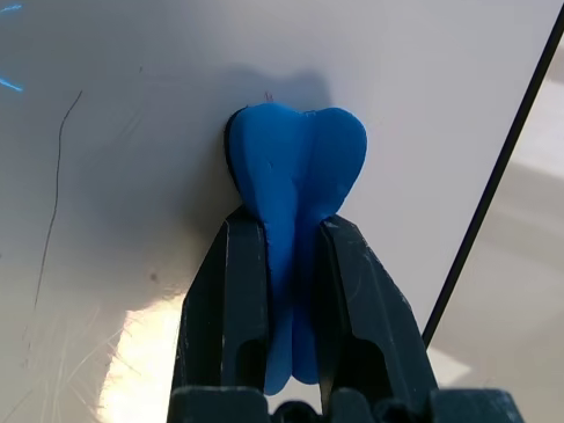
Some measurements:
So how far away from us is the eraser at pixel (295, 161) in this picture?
Depth: 4.3 in.
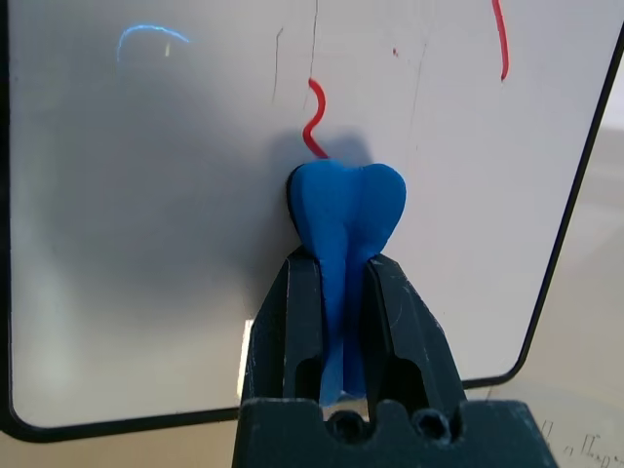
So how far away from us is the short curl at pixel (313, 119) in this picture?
Depth: 4.9 in.
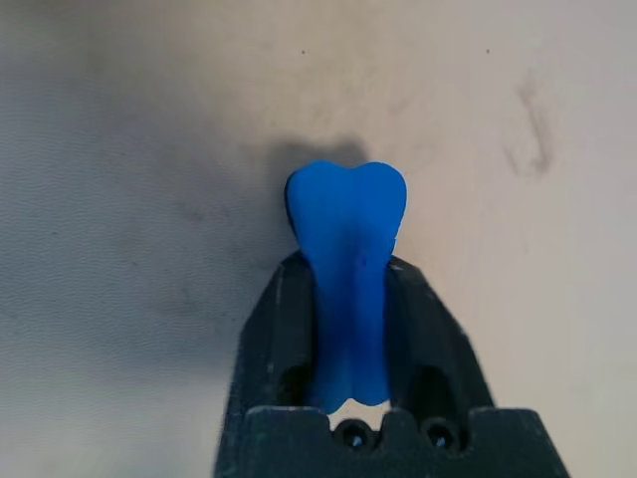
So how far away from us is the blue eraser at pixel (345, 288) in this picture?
Depth: 4.2 in.
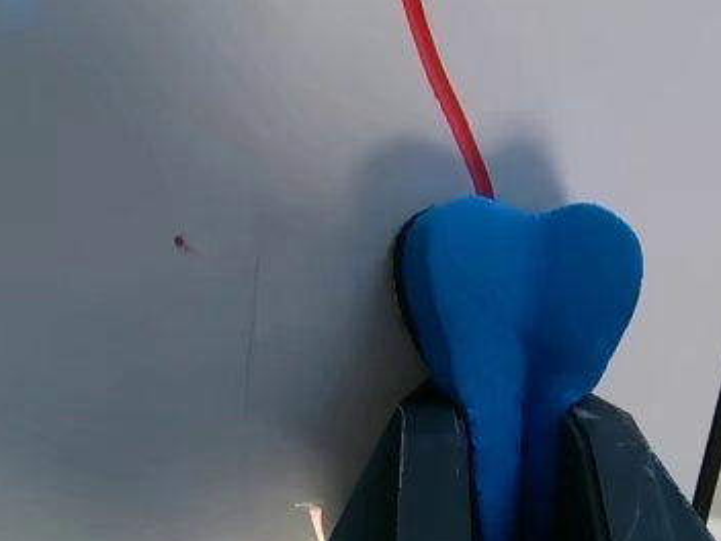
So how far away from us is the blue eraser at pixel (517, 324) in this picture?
Depth: 4.3 in.
